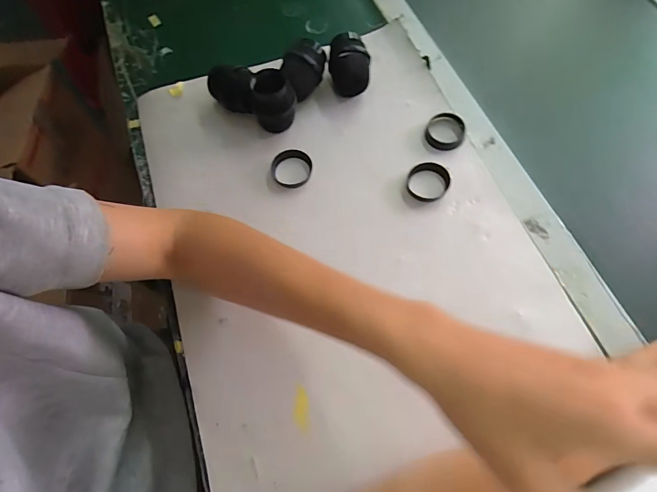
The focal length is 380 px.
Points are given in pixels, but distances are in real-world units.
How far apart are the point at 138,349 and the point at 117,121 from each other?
1495 millimetres

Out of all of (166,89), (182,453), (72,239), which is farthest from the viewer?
(166,89)

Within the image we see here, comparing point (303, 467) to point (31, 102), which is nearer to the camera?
point (303, 467)

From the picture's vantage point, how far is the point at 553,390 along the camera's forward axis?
0.580 feet

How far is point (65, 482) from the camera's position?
34.0 cm

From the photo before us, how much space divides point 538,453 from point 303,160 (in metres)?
0.33

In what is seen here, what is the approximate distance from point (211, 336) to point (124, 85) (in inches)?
13.91

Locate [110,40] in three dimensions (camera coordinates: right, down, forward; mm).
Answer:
(-296, -280, 515)

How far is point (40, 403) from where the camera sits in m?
0.30

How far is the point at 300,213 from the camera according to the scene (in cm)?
39.5

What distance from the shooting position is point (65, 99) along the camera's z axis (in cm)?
85.4

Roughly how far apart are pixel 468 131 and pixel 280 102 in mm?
206

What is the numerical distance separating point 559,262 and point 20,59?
111.5 cm

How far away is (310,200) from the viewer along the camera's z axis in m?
0.40

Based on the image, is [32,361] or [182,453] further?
[182,453]

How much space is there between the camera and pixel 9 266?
0.23m

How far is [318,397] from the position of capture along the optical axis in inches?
12.75

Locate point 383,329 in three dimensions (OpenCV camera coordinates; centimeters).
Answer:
(3.0, 4.6, 20.9)

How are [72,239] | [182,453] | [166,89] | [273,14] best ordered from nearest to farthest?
[72,239], [182,453], [166,89], [273,14]

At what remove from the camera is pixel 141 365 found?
1.356 ft

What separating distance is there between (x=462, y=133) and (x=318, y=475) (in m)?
0.36

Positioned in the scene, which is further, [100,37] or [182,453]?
[100,37]

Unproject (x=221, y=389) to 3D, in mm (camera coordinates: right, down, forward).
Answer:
(-93, 125, 328)
